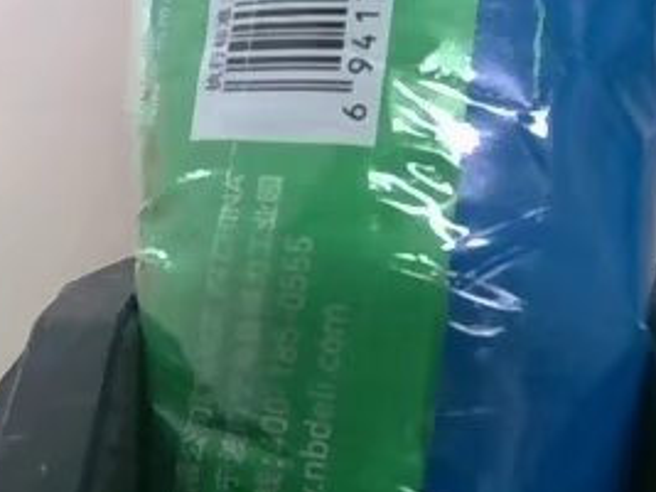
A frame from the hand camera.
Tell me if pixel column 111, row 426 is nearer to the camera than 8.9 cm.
Yes.

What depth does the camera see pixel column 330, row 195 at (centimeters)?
About 6 cm.

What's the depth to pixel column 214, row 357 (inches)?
About 3 in.

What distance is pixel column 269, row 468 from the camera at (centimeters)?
About 6 cm.

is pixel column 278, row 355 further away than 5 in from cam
No.

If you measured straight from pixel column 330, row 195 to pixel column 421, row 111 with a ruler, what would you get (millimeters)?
About 8 mm.

